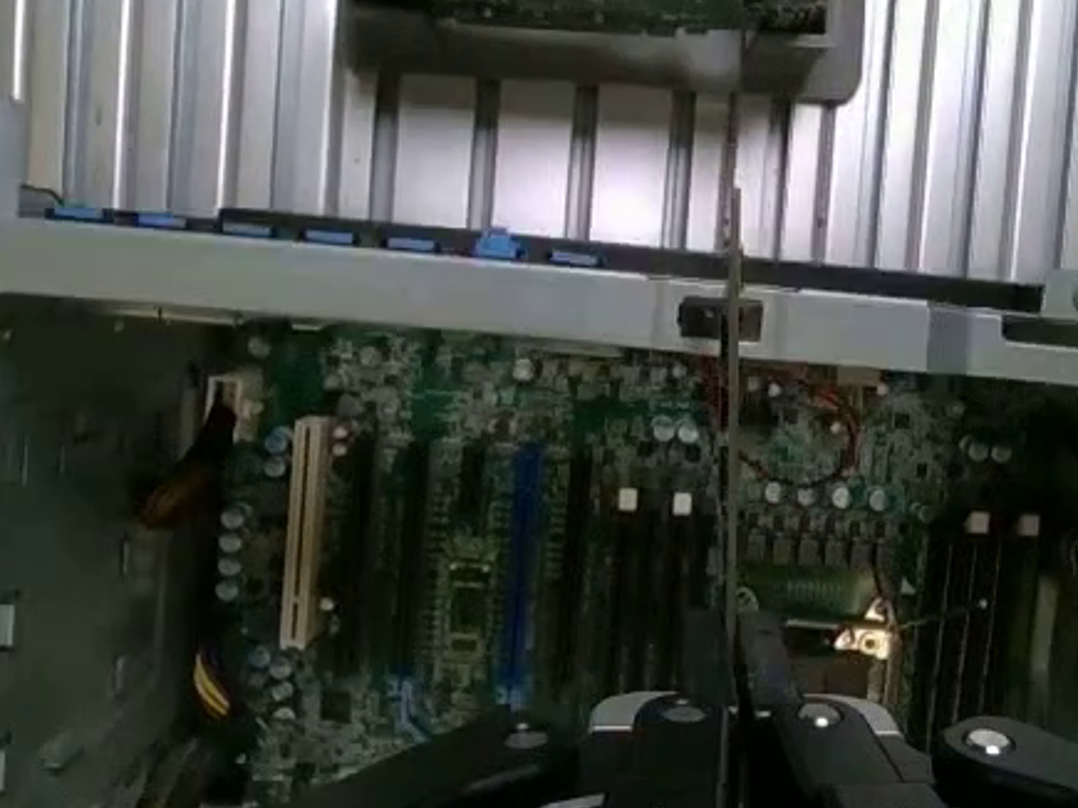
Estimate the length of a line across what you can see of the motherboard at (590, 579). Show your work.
Real size ≈ 30.4 cm
Edges: (214, 562), (994, 598)
Apparent size = √((994 − 214)² + (598 − 562)²) = 781 px
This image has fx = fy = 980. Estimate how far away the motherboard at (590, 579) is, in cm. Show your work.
Depth = focal length × real size / apparent size = 980 × 30.4 / 781 = 38.1 cm
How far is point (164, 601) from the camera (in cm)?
34.9
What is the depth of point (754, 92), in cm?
39.3
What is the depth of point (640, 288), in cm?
22.5
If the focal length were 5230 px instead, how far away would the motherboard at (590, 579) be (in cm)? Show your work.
Depth = focal length × real size / apparent size = 5230 × 30.4 / 781 = 203.6 cm
